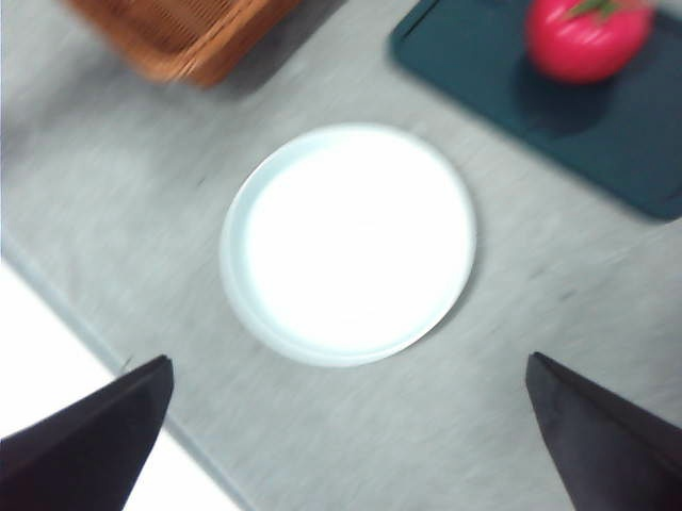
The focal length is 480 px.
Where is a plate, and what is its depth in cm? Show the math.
Pixel: (348, 238)
Endpoints: (221, 245), (474, 245)
Apparent size = 474 - 221 = 253 px
Actual size: about 18.9 cm
Distance = focal length * actual size / apparent size = 480 * 18.9 / 253 = 35.9 cm
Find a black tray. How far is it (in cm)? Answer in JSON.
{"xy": [614, 130], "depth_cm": 35.7}
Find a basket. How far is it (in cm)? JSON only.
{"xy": [174, 39], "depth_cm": 44.9}
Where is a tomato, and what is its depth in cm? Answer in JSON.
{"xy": [581, 42], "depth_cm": 32.1}
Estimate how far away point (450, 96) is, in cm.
38.6
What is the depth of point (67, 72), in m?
0.470
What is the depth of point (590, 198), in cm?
34.9
